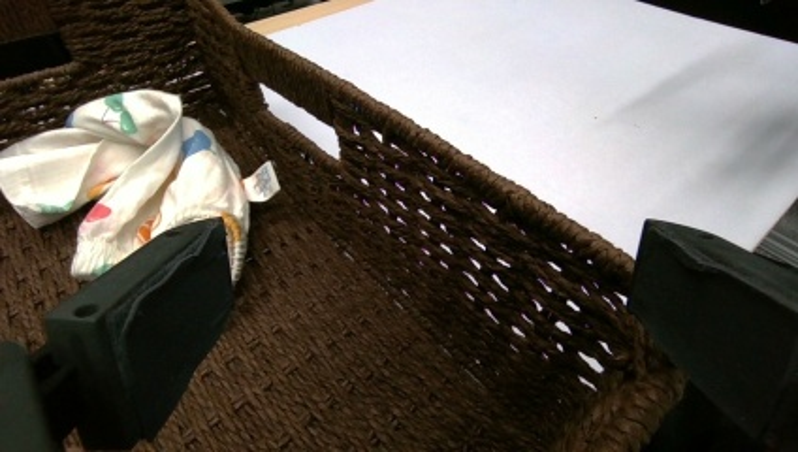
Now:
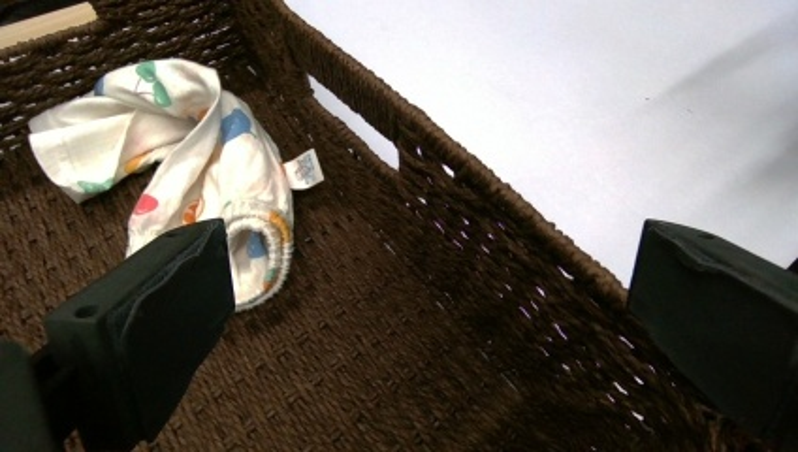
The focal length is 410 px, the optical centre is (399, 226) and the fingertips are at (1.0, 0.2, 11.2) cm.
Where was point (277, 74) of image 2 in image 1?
[239, 101]
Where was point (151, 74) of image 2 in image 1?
[119, 104]
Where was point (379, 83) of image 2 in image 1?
[311, 66]
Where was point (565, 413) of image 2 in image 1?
[527, 391]
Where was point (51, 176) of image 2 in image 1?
[9, 197]
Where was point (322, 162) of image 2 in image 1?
[279, 174]
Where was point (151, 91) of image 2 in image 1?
[118, 119]
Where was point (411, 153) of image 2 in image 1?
[346, 128]
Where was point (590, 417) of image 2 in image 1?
[547, 383]
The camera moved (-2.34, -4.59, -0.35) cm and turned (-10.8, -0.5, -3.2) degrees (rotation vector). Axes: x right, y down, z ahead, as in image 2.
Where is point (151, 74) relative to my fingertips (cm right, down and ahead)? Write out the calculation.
In image 1: (119, 104)
Lens distortion: small
With the camera's turn undone = (119, 104) rotated by (10.8, 0.5, 3.2) degrees = (111, -2)
Shift in y = -2 − 74 = -76 px
Pixels from centre = -2 − 226 = -228 px
Depth = (focal length × move down − pixels from centre × move ahead) ÷ shift = (410 × (-4.59) − (-228) × (-0.35)) ÷ (-76) = (-1881.9 − 79.8) ÷ (-76) = -1961.7 ÷ (-76) = 25.8 cm
Right of the camera ≈ -15.8 cm
Down from the camera ≈ -9.7 cm
Offset = (right, down, depth) − fingertips = (-15.8, -9.7, 25.8) − (1.0, 0.2, 11.2) = (-16.8, -9.9, 14.6) cm
Would the fingertips close on that exact spot? no
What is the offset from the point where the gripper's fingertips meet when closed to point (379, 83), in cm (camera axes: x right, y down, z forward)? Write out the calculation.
In image 1: (311, 66)
Lens distortion: small
With the camera's turn undone = (311, 66) rotated by (10.8, 0.5, 3.2) degrees = (318, -36)
Shift in y = -36 − 83 = -119 px
Pixels from centre = -36 − 226 = -262 px
Depth = (focal length × move down − pixels from centre × move ahead) ÷ shift = (410 × (-4.59) − (-262) × (-0.35)) ÷ (-119) = (-1881.9 − 91.7) ÷ (-119) = -1973.6 ÷ (-119) = 16.6 cm
Right of the camera = (x − centre x) × depth ÷ focal length = (379 − 399) × 16.6 ÷ 410 = -0.8 cm
Down from the camera = (y − centre y) × depth ÷ focal length = (83 − 226) × 16.6 ÷ 410 = -5.8 cm
Offset = (right, down, depth) − fingertips = (-0.8, -5.8, 16.6) − (1.0, 0.2, 11.2) = (-1.8, -6.0, 5.4) cm
Would the fingertips close on that exact spot? no
